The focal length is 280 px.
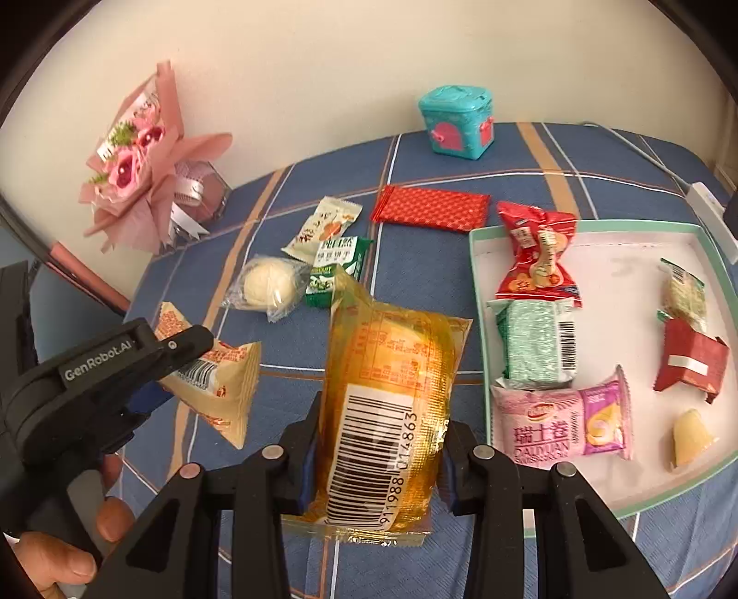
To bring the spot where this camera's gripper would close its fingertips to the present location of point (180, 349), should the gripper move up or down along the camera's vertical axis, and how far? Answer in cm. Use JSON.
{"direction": "up", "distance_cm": 2.3}

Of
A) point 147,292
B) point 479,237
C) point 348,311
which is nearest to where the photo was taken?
point 348,311

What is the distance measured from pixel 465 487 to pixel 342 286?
0.07m

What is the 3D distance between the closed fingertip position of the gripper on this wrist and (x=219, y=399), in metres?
0.09

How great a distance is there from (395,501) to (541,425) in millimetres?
106

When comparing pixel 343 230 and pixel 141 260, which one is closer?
pixel 343 230

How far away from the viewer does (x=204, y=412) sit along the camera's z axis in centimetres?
13.4

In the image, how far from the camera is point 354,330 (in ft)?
0.29

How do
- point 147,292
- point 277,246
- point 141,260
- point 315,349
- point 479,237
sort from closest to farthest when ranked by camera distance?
point 479,237 < point 315,349 < point 277,246 < point 147,292 < point 141,260

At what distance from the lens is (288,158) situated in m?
0.45

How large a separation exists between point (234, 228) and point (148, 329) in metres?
0.40

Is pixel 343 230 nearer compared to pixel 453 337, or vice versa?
pixel 453 337

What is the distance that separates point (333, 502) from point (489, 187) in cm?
31.5

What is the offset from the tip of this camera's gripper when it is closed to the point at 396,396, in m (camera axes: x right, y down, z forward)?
(0.006, -0.015, -0.045)

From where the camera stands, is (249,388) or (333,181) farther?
(333,181)

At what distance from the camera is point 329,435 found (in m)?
0.08

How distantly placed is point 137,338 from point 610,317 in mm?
302

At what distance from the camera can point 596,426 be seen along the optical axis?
12.2 cm

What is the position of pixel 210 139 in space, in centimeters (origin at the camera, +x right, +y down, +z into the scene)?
(-25.2, -28.4, 31.2)

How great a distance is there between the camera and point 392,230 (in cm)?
28.7

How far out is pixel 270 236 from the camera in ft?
1.19

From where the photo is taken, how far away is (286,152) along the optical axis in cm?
43.6

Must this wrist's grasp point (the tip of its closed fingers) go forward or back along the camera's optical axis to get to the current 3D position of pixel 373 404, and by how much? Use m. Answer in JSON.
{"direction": "back", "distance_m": 0.046}

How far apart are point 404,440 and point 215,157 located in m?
0.45

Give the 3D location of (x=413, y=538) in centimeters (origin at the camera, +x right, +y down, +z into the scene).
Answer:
(1.4, 7.8, 8.1)

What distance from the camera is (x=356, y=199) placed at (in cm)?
33.1

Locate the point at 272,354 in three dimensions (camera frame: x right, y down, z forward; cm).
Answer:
(-10.2, 3.0, 27.3)
